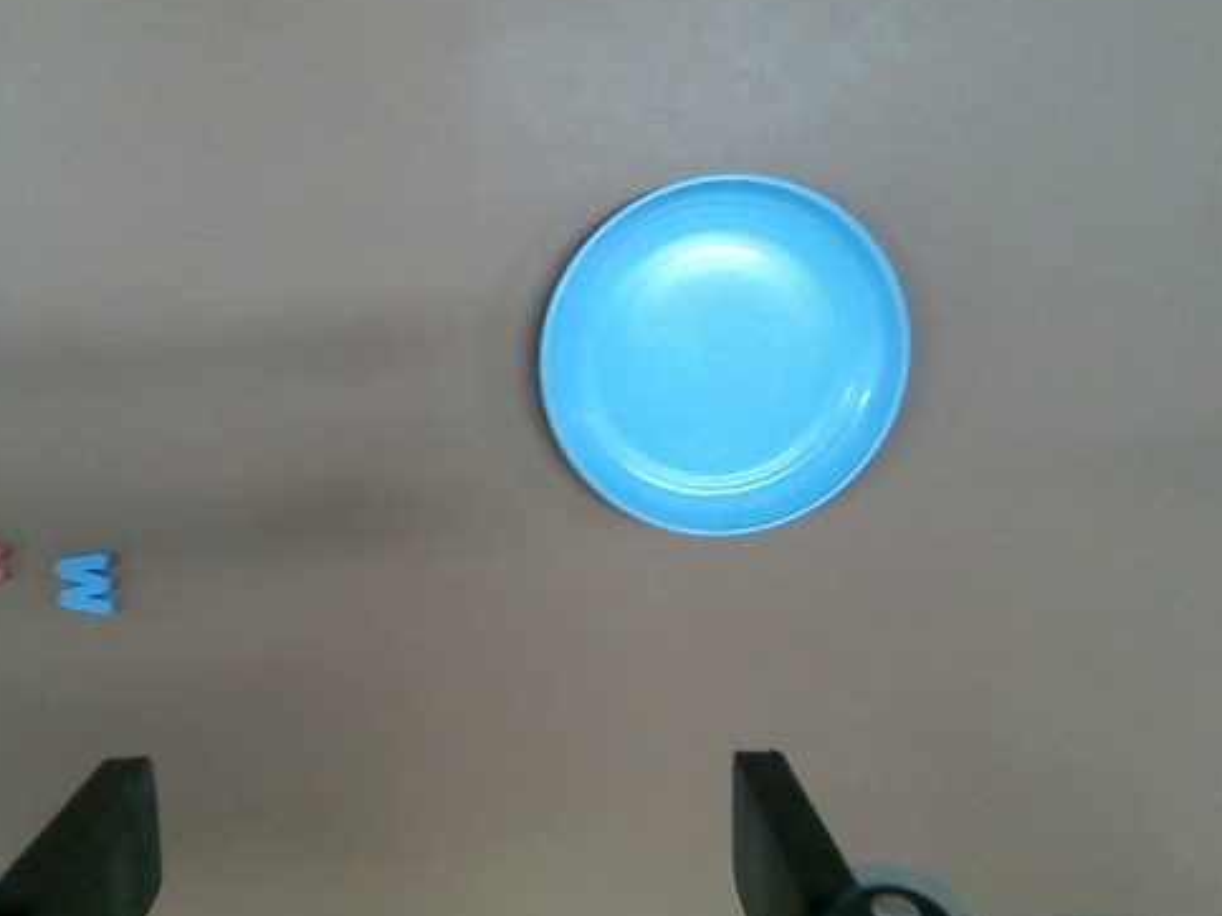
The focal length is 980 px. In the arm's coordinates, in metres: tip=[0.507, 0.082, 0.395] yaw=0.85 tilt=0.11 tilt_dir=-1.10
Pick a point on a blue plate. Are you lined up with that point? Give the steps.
Blue plate: pixel (724, 355)
Going straight down, the gripper lands at: (514, 362)
Error right in the picture ≈ 0.117 m
Error up in the picture ≈ 0.004 m
Picture right, in the arm's axes = (cos(yaw), sin(yaw)) = (cos(0.85), sin(0.85)) = (0.660, 0.751)
Picture up, in the arm's axes = (-sin(yaw), cos(yaw)) = (-0.751, 0.660)
Move = error right × picture right + error up × picture up = 0.117 × (0.660, 0.751) + 0.004 × (-0.751, 0.660) = (0.074, 0.091) m
New position = tip + move = (0.507, 0.082) + (0.074, 0.091) = (0.581, 0.173) m
Length of the move = √(0.074² + 0.091²) = 0.117 m
Lined up (within 0.02 m)? 0.117 ≥ 0.02, so no
